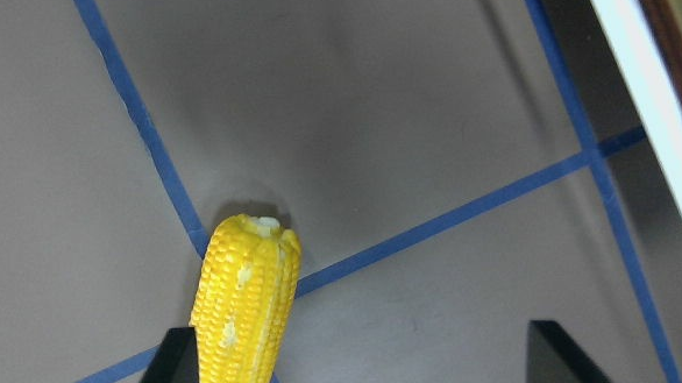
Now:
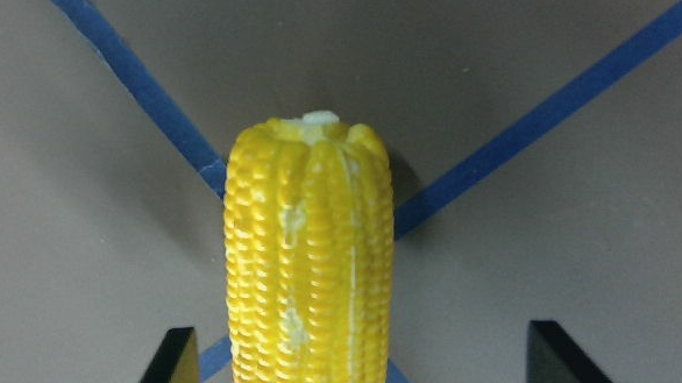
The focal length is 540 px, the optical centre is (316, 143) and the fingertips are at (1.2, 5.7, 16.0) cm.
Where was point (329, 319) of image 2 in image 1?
[249, 332]
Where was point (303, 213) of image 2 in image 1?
[250, 273]
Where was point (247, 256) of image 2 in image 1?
[213, 289]
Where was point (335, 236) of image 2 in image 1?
[264, 288]
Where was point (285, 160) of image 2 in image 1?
[248, 243]
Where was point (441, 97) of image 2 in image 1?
[339, 222]
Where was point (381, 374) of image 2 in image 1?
[269, 373]
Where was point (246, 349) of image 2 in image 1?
[198, 342]
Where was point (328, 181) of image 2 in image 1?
[267, 258]
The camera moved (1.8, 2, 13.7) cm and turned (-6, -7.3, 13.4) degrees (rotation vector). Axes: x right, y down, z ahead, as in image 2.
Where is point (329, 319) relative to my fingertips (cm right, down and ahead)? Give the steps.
Same point in image 1: (249, 332)
Lens distortion: small
Corrected for the turn = (249, 332) rotated by (6, 7.3, -13.4) degrees = (356, 273)
Parallax in y = 273 − 319 = -46 px
Pixels from centre = 273 − 143 = 130 px
Depth = (focal length × move down − pixels from centre × move ahead) / parallax = (540 × 2 − 130 × 13.7) / (-46) = (1080 − 1781) / (-46) = -701 / (-46) = 15.2 cm
Right of the camera = (x − centre x) × depth / focal length = (329 − 316) × 15.2 / 540 = 0.4 cm
Down from the camera = (y − centre y) × depth / focal length = (319 − 143) × 15.2 / 540 = 5.0 cm
From the fingertips = (right, down, depth) − fingertips = (0.4, 5.0, 15.2) − (1.2, 5.7, 16.0) = (-0.8, -0.7, -0.8) cm
Is that point where the fingertips would close? yes
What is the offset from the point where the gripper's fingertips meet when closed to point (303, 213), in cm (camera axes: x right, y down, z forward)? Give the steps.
Same point in image 1: (250, 273)
Lens distortion: small
Corrected for the turn = (250, 273) rotated by (6, 7.3, -13.4) degrees = (344, 218)
Parallax in x = 344 − 303 = 41 px
Pixels from centre = 344 − 316 = 28 px
Depth = (focal length × move right − pixels from centre × move ahead) / parallax = (540 × 1.8 − 28 × 13.7) / 41 = (972 − 383.6) / 41 = 588.4 / 41 = 14.4 cm
Right of the camera = (x − centre x) × depth / focal length = (303 − 316) × 14.4 / 540 = -0.3 cm
Down from the camera = (y − centre y) × depth / focal length = (213 − 143) × 14.4 / 540 = 1.9 cm
From the fingertips = (right, down, depth) − fingertips = (-0.3, 1.9, 14.4) − (1.2, 5.7, 16.0) = (-1.5, -3.8, -1.6) cm
Is that point where the fingertips would close? no
